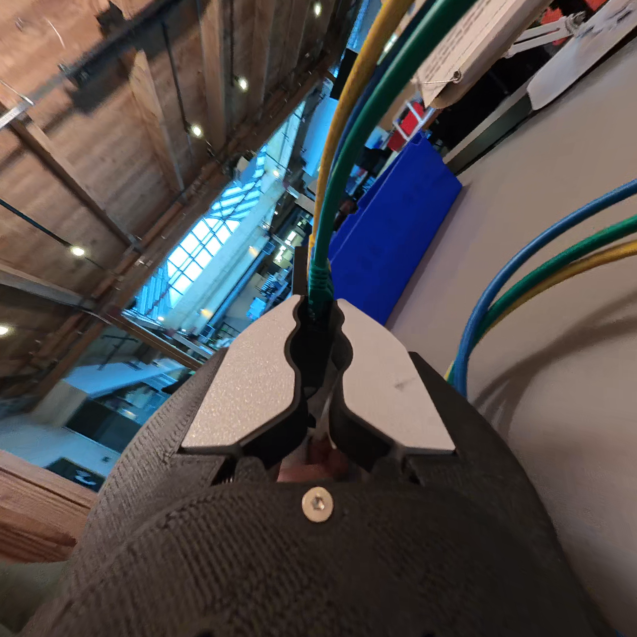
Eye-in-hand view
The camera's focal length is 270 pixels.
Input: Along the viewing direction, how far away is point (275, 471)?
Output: 177 mm.
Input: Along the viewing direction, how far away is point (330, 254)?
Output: 543 mm.
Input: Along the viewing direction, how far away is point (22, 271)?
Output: 3227 mm.
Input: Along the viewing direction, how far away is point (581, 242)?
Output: 120 mm.
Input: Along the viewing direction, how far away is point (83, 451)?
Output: 4104 mm.
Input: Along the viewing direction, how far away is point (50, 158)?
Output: 2540 mm.
